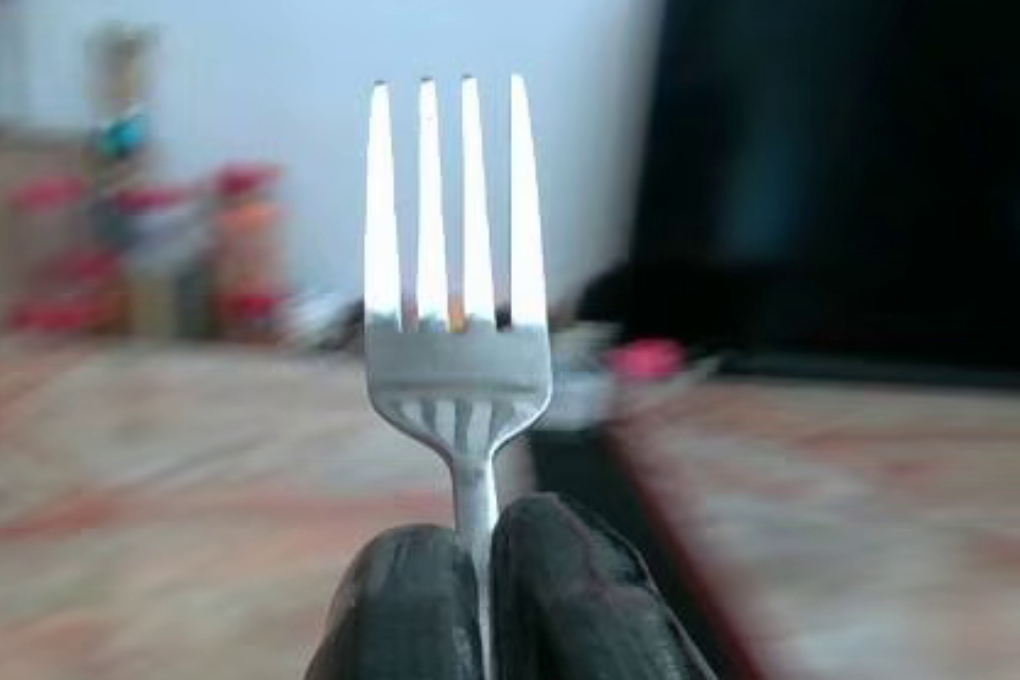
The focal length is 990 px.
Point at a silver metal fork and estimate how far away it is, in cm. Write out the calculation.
Location: (461, 390)
Edge pixels: (365, 346), (545, 333)
Apparent span = √((545 - 365)² + (346 - 333)²) = 180 px
Actual span ≈ 2.4 cm
Distance from the camera = focal length × actual span / apparent span = 990 × 2.4 / 180 = 13.2 cm
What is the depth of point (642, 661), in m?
0.066
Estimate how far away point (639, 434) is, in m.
0.790
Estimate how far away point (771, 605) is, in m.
0.486
